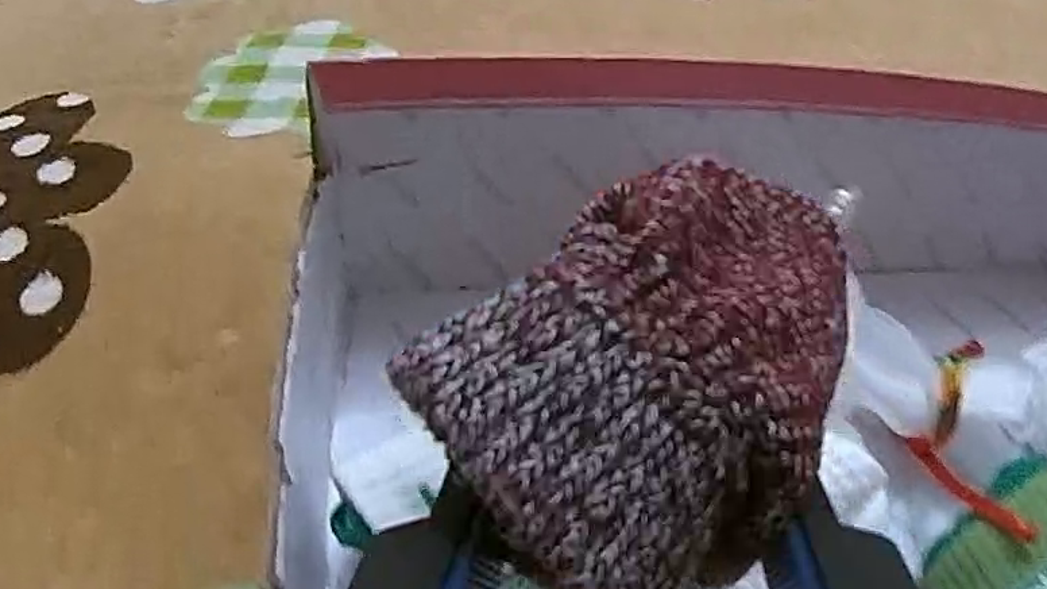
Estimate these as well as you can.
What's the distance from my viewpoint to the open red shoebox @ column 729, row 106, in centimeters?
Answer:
22.6 cm
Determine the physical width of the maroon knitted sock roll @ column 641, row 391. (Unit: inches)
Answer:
1.8 in
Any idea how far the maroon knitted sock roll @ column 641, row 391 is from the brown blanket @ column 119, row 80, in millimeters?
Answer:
403 mm
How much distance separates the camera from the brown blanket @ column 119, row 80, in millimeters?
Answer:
372 mm
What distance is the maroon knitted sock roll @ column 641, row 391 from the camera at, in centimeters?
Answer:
9.1 cm
